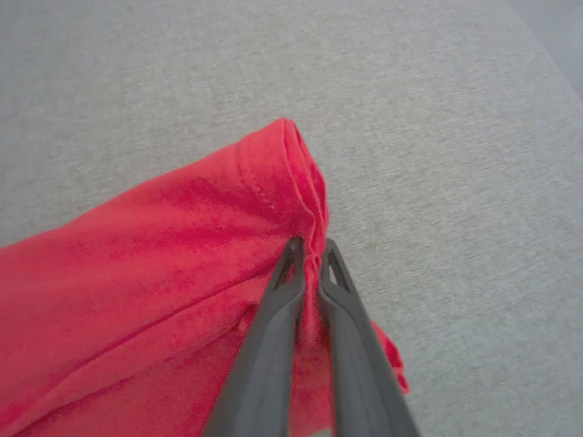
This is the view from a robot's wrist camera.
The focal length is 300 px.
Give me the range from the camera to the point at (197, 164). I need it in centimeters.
13.2 cm
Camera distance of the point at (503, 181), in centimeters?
16.5 cm
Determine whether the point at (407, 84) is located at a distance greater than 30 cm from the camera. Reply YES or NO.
NO
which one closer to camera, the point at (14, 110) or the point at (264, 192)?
The point at (264, 192)
